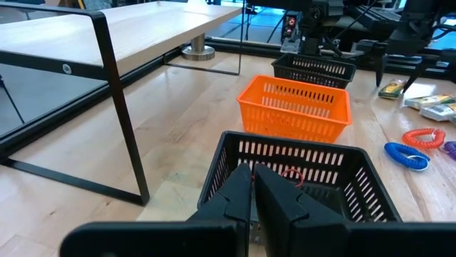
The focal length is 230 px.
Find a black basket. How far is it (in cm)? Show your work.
Pixel: (296, 72)
Edge pixels: (272, 62), (353, 77)
Size in pixels = sqrt((353 - 272)**2 + (77 - 62)**2) = 82 px
Real size ~ 16.5 cm
Depth = focal length * real size / size in pixels = 230 * 16.5 / 82 = 46.3 cm
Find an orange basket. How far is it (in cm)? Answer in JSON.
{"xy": [276, 116], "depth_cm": 31.7}
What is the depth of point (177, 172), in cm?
28.6
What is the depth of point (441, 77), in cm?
60.0
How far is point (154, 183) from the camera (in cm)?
26.9
